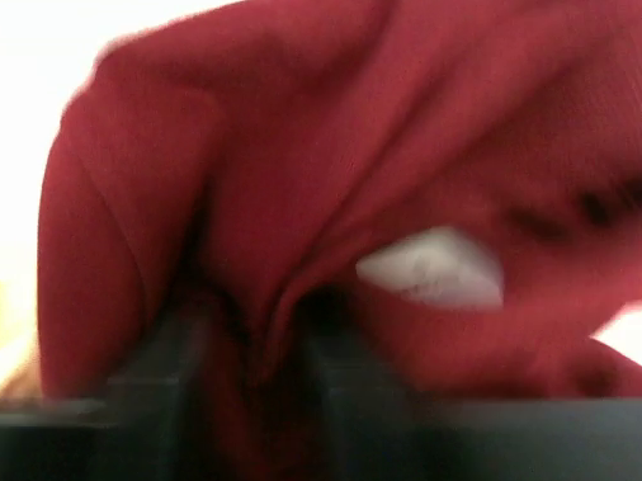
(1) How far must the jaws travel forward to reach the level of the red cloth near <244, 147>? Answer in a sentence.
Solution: Only counting the approach direction, the red cloth near <244, 147> is forward of the fingertip plane by 1.2 cm.
